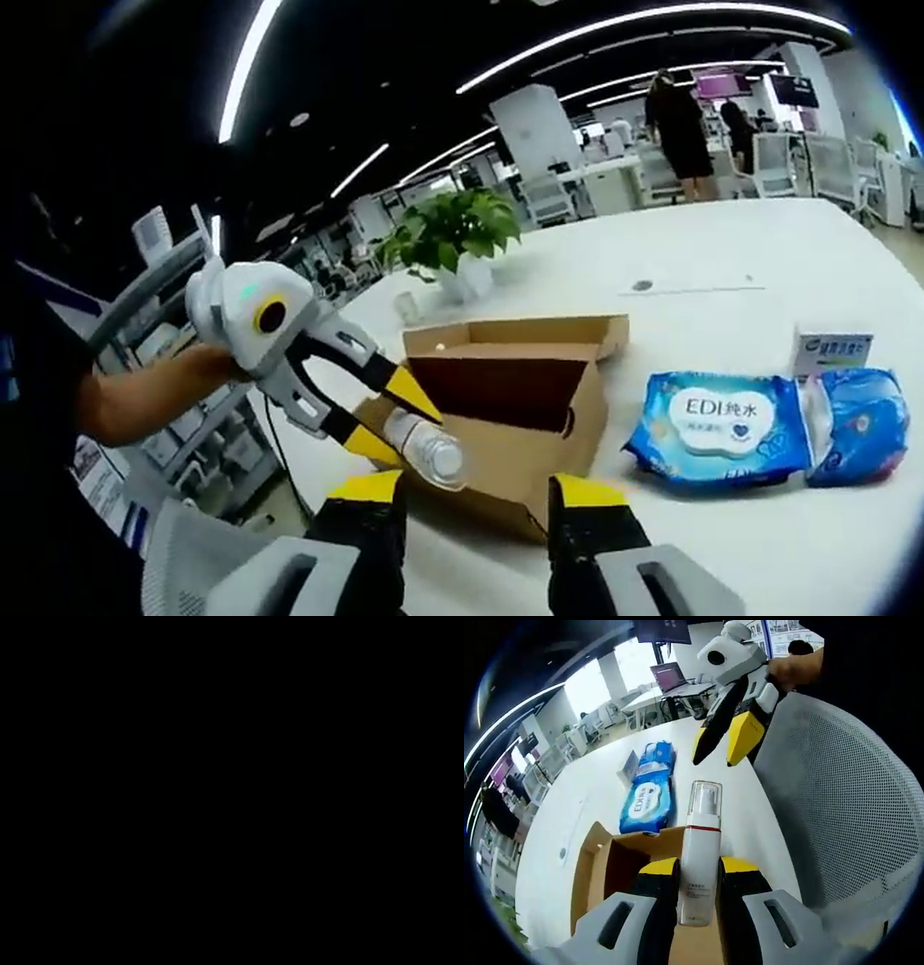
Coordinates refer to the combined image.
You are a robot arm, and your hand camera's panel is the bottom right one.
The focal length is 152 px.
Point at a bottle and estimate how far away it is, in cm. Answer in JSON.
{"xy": [698, 864], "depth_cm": 9.9}
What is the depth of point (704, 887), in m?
0.09
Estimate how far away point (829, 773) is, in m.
0.18
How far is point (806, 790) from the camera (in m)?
0.23
